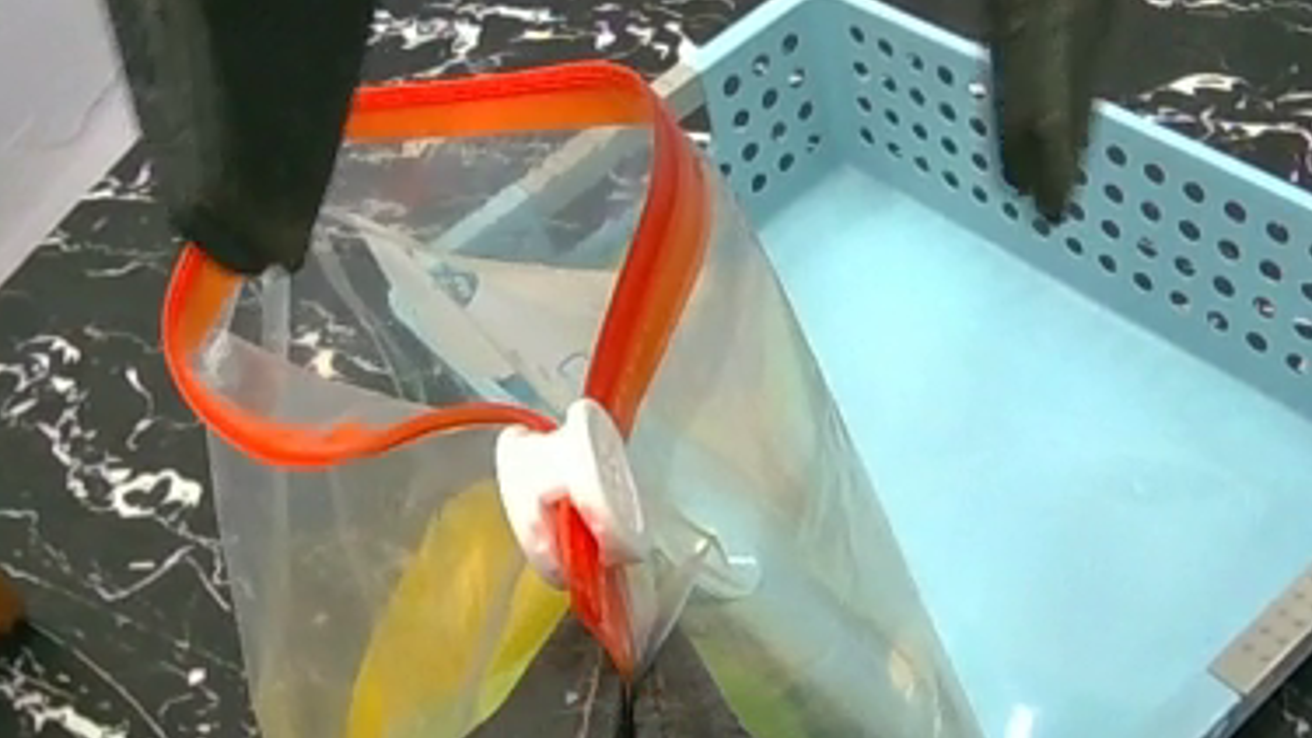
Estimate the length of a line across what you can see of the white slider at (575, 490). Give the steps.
True size ≈ 1.1 cm
Edge pixels: (509, 514), (628, 472)
Size in pixels = √((628 − 509)² + (514 − 472)²) = 126 px
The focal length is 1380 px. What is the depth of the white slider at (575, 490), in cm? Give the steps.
Depth = focal length × true size / size in pixels = 1380 × 1.1 / 126 = 12.0 cm
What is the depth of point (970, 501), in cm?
45.6
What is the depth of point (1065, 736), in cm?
40.0
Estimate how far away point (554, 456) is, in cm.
12.6
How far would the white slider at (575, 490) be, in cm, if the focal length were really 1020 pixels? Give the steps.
Depth = focal length × true size / size in pixels = 1020 × 1.1 / 126 = 8.9 cm
